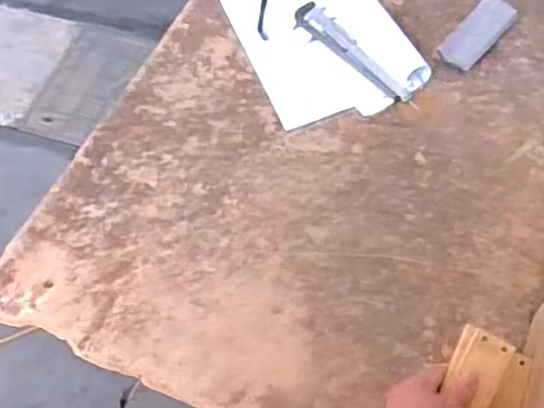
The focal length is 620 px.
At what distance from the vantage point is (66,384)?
4.767ft

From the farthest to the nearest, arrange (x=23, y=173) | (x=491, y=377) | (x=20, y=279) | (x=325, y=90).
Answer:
(x=23, y=173) > (x=325, y=90) > (x=20, y=279) > (x=491, y=377)

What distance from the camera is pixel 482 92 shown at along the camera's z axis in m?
0.889

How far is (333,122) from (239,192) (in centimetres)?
17.2

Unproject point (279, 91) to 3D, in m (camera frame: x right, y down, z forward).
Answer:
(0.013, -0.167, 0.941)

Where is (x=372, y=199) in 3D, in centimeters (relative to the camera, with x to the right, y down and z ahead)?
(13.8, -0.6, 82.8)

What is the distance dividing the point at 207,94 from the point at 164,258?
0.275 m

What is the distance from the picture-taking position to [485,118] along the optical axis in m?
0.866

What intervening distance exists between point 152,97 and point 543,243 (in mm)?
605

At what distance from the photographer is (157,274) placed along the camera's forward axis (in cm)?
81.6

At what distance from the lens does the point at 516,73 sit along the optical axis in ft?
2.942

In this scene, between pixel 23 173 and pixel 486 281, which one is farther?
pixel 23 173

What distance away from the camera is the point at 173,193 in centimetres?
88.3

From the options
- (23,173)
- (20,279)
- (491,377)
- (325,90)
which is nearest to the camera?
(491,377)

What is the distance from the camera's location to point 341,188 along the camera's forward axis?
2.774 feet

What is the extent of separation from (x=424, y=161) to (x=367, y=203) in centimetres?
10.4

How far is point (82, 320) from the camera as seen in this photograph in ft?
2.602

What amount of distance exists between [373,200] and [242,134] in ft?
0.722

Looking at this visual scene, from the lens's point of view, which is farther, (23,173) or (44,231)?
(23,173)

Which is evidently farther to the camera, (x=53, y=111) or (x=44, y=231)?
(x=53, y=111)

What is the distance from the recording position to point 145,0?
2121 millimetres

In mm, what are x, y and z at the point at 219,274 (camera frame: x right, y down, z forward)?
(-66, 92, 812)

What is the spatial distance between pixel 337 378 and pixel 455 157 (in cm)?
34.9
